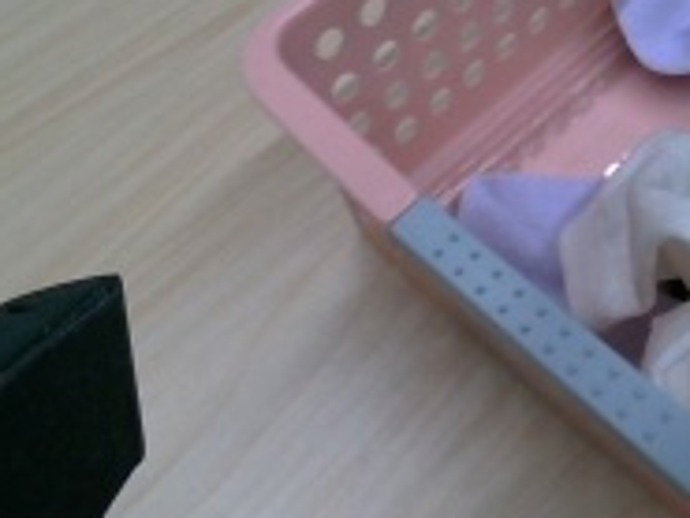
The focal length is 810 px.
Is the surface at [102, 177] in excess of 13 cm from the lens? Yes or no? yes
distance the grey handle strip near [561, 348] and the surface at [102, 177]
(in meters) roughly 0.210 m
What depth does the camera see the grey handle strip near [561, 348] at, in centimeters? I'd say 14.6 cm.
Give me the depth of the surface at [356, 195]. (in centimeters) Estimated at 17.3 cm.
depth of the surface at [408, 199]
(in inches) The surface at [408, 199] sits about 6.6 in away.
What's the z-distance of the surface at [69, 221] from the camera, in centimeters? Approximately 30.1 cm.
